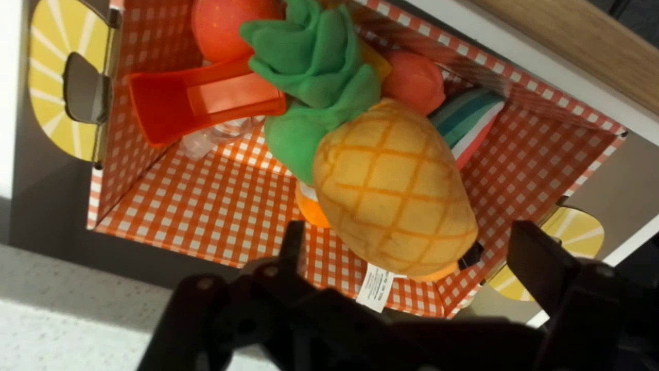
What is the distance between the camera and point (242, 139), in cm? 29.5 cm
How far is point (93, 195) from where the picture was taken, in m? 0.208 m
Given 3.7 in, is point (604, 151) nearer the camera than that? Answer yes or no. No
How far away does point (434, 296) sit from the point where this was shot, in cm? 29.2 cm
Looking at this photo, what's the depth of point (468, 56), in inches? 6.9 in
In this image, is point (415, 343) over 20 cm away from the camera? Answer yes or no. No
